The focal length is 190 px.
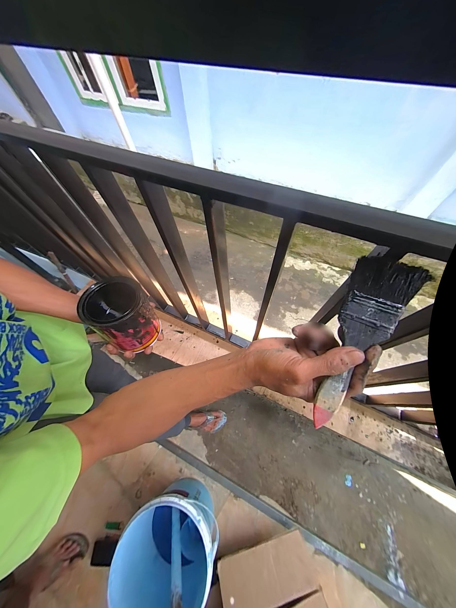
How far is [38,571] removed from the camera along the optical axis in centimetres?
80.1

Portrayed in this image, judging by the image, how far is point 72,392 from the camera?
18.81 inches

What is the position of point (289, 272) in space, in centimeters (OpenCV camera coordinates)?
(54.2, -27.8, 169.7)

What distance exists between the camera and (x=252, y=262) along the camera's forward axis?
1.757 m

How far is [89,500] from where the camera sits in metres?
0.956

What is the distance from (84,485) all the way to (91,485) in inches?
1.68

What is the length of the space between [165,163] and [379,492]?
59.95 inches

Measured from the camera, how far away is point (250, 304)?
5.160ft

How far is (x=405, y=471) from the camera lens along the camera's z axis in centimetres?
96.1

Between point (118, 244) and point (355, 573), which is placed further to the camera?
point (355, 573)

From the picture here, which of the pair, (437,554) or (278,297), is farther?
(278,297)

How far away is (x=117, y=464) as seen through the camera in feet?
3.333

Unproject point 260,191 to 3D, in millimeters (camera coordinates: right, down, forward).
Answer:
(33, -118, 201)

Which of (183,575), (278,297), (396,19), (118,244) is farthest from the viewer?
(278,297)

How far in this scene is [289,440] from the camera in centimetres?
102.9

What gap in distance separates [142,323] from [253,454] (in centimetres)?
103.8

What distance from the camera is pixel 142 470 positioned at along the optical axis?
1.000 meters

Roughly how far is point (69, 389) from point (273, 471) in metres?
1.016

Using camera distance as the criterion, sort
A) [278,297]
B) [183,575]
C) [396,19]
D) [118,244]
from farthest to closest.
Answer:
[278,297] → [183,575] → [118,244] → [396,19]

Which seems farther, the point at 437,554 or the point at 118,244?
the point at 437,554

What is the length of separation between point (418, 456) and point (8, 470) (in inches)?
38.04

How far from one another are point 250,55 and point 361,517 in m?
1.501

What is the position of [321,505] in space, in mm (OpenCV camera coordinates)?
(437, 941, 901)
